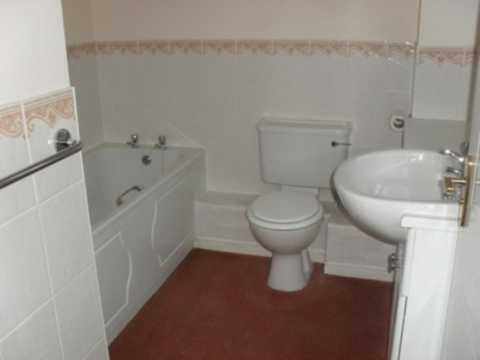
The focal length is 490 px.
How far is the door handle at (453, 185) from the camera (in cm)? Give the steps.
Edges: (471, 156), (461, 226)
Actual size ~ 13.7 cm
Size in the image = sqrt((471 - 461)**2 + (226 - 156)**2) = 71 px
Depth = focal length * actual size / size in the image = 490 * 13.7 / 71 = 94.5 cm
